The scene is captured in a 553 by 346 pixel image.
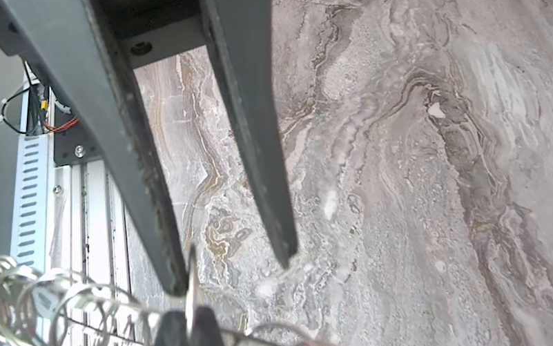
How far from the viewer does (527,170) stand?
58.0cm

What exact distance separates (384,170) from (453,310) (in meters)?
0.14

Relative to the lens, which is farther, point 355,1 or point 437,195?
point 355,1

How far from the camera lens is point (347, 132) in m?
0.59

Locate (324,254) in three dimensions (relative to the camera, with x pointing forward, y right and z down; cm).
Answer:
(52.3, 4.3, 7.2)

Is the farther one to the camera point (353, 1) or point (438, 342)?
point (353, 1)

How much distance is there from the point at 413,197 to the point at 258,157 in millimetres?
476

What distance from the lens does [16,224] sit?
0.51 m

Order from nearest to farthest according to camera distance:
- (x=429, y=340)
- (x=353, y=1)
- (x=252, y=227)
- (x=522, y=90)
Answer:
(x=429, y=340) < (x=252, y=227) < (x=522, y=90) < (x=353, y=1)

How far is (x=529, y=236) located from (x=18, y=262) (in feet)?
1.74

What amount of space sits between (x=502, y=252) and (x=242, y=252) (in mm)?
255

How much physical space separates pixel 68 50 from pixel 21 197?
1.659 ft

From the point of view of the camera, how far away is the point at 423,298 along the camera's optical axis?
1.679ft

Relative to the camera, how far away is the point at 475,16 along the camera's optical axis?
0.68 metres

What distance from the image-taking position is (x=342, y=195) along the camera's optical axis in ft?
1.82

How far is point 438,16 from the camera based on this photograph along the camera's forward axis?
2.238 ft

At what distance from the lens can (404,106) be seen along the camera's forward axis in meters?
0.61

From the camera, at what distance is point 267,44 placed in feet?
0.34

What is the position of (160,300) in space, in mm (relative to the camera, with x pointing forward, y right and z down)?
(490, -121, 117)

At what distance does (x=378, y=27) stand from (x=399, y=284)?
0.33 m

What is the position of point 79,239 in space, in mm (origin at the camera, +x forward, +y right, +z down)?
(512, -222, 69)

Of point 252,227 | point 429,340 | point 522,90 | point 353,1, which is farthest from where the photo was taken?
point 353,1
